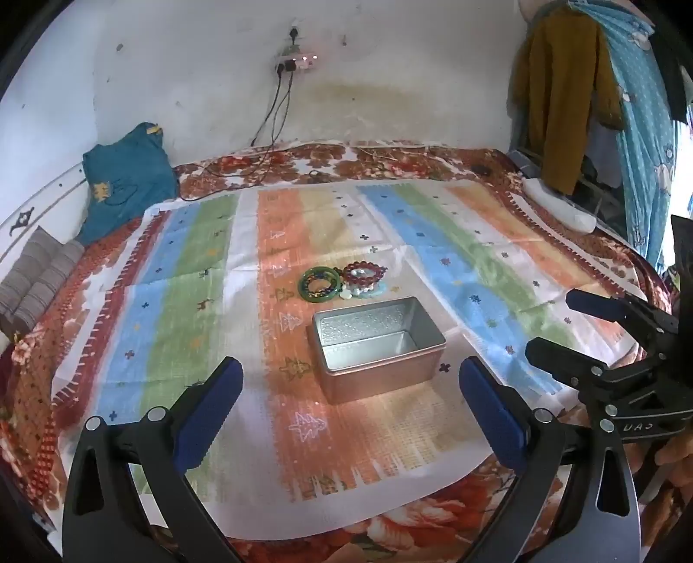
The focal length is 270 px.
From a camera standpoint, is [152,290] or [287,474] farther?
[152,290]

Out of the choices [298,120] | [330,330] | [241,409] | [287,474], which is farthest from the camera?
[298,120]

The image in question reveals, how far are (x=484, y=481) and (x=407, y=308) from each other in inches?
9.57

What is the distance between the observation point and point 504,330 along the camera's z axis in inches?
15.34

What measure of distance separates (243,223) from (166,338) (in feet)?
1.171

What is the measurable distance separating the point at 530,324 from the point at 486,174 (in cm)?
88.9

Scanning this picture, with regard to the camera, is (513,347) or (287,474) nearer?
(287,474)

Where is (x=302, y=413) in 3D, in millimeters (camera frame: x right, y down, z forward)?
(-55, 145, 276)

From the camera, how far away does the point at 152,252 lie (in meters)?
0.512

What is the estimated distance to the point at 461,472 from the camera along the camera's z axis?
0.194 meters

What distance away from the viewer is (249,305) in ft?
1.327

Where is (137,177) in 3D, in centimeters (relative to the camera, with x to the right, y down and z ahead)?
(-77.3, -39.2, 67.0)

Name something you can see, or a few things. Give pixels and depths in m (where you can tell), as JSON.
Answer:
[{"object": "tin box", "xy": [377, 345], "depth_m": 0.355}, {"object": "thin striped cloth", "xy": [181, 276], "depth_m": 0.438}, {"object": "floral blanket", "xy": [390, 532]}, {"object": "smooth green bangle", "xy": [319, 282]}]

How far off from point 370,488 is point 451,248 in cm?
50.9

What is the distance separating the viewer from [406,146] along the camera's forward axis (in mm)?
1075

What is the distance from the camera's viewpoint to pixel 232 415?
0.258 m

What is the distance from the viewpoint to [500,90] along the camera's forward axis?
943mm

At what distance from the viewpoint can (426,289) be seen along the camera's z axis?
45.0cm
